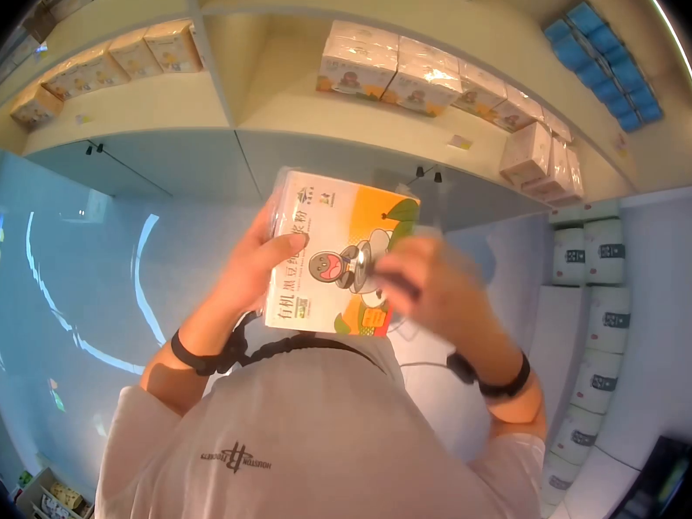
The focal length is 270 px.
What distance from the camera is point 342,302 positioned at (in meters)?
0.300

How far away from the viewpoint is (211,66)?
0.521m

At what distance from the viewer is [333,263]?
290 mm

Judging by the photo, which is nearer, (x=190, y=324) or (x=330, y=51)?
(x=190, y=324)

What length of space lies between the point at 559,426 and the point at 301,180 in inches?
86.29

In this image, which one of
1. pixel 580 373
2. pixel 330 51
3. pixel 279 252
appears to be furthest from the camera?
pixel 580 373

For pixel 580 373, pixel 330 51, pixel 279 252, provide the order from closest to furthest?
pixel 279 252 < pixel 330 51 < pixel 580 373

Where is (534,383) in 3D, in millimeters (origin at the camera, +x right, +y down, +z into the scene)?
(246, 160, 260)

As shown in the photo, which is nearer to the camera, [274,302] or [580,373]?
[274,302]

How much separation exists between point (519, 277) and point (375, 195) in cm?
184.0

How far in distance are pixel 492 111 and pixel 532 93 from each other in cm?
40.9

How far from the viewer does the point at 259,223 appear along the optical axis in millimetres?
285

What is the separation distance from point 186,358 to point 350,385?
0.719 ft

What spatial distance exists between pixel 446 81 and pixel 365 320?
0.575 metres

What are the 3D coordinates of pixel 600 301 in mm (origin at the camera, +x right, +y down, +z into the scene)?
(1822, 277, 1260)

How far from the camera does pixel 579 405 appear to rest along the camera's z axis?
1.146 meters

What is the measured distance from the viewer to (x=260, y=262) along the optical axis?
0.862 ft

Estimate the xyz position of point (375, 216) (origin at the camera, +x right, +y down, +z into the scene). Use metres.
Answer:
(0.031, -0.046, 0.285)

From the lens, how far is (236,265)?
26.8cm

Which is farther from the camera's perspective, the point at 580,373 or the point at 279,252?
the point at 580,373

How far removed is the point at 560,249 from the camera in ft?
5.152

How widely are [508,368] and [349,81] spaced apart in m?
0.651

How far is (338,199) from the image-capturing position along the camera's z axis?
0.271 m
